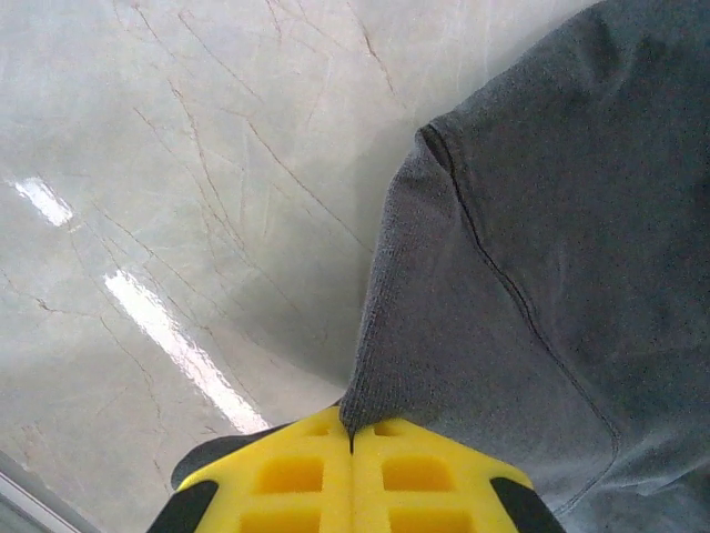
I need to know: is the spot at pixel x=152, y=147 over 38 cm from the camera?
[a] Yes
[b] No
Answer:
[b]
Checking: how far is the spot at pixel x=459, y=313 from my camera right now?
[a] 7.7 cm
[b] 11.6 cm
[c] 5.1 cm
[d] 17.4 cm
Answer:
[d]
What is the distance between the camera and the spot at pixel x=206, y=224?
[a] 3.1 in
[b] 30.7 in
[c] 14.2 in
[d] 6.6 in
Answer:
[d]
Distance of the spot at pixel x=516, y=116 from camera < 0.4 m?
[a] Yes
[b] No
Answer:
[a]
